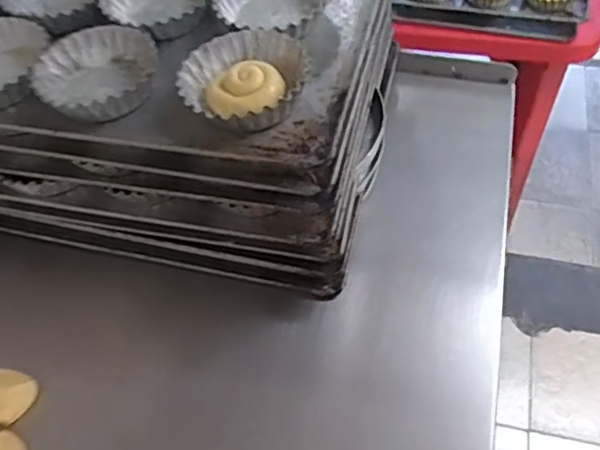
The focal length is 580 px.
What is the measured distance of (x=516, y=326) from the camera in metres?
1.387

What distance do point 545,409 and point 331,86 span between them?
1130 mm

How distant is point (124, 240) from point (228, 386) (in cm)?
18.6

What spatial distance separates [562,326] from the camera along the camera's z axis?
1443 millimetres

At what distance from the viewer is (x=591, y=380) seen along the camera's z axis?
4.388 feet

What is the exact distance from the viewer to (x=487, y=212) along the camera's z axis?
623 mm

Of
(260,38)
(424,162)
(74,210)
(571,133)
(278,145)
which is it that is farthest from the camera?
(571,133)

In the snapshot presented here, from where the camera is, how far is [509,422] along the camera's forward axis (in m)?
1.283

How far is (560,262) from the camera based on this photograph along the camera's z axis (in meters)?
1.502

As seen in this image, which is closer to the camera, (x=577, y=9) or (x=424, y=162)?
(x=424, y=162)

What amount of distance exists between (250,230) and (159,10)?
22.3 centimetres

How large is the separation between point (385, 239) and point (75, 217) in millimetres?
312

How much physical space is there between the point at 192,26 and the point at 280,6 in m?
0.081

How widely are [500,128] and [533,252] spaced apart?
3.250ft

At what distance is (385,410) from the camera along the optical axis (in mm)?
581

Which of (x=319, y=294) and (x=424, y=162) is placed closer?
(x=319, y=294)

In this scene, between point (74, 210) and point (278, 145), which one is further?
point (74, 210)

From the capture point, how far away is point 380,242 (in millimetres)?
608

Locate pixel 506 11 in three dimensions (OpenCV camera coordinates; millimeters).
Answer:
(355, -367, 1000)

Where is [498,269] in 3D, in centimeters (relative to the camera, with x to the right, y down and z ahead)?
(19.9, 4.4, 58.2)

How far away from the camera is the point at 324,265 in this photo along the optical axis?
1.715ft

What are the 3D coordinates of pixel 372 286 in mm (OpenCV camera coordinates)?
(75, 63, 597)

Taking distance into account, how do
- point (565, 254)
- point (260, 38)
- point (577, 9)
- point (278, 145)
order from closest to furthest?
point (278, 145) → point (260, 38) → point (577, 9) → point (565, 254)
